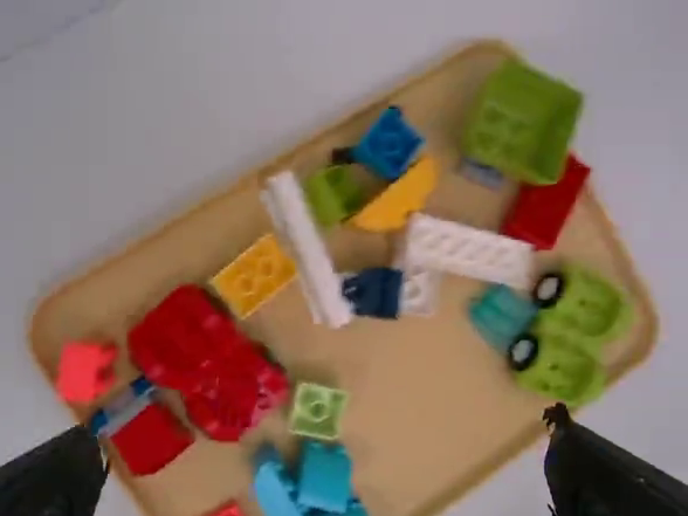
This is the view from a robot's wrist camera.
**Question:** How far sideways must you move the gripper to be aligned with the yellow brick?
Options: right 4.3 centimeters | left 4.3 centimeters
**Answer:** left 4.3 centimeters

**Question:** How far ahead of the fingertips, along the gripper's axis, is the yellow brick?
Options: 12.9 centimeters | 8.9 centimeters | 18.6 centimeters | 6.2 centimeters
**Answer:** 18.6 centimeters

